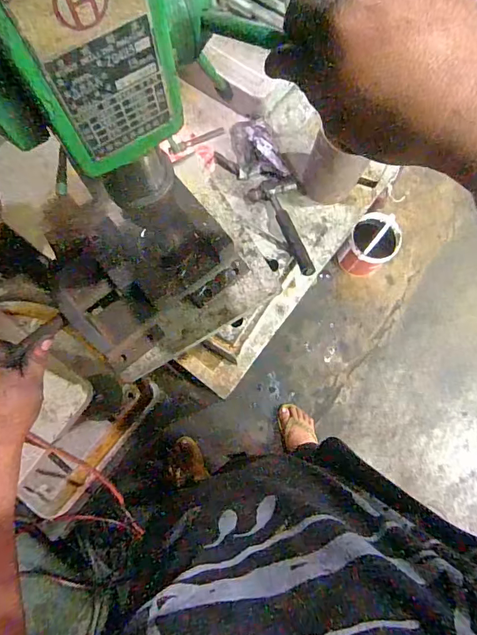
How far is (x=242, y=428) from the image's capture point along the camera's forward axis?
58.73 inches

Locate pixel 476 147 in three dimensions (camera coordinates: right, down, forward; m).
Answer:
(0.112, -0.080, 0.190)

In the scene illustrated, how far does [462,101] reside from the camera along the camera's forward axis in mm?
184

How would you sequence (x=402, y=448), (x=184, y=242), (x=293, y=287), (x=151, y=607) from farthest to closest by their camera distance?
1. (x=402, y=448)
2. (x=293, y=287)
3. (x=184, y=242)
4. (x=151, y=607)

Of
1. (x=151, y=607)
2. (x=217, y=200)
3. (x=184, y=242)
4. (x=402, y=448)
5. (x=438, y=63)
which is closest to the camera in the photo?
(x=438, y=63)

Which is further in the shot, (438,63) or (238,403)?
(238,403)

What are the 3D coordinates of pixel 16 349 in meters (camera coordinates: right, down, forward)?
(-0.256, 0.036, 0.472)

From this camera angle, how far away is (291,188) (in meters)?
0.915

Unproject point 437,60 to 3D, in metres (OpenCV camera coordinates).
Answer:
(0.092, -0.119, 0.185)

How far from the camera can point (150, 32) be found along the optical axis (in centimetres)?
20.4

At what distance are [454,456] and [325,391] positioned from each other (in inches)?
20.56

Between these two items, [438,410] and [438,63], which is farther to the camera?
[438,410]

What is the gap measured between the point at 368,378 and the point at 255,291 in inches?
44.82

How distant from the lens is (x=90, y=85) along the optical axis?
0.213 meters

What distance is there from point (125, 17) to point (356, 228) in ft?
4.363

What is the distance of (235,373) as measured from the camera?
2.759ft

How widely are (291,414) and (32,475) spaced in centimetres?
85.7

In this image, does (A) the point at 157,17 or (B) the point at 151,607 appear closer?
(A) the point at 157,17

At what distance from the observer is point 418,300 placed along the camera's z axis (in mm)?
1640

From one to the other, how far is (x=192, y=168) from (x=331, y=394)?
1.131 metres

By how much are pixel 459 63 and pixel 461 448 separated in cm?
162.3

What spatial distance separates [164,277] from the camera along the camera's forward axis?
0.522m

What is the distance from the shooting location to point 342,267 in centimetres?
164.4
